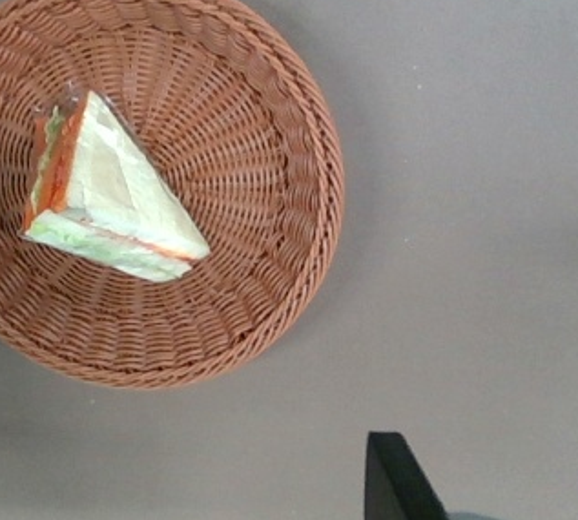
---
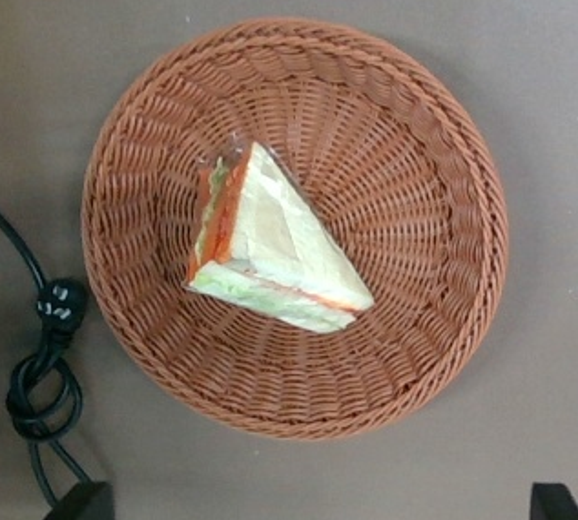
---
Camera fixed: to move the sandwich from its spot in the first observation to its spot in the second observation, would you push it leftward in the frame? no
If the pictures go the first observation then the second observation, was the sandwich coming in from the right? no
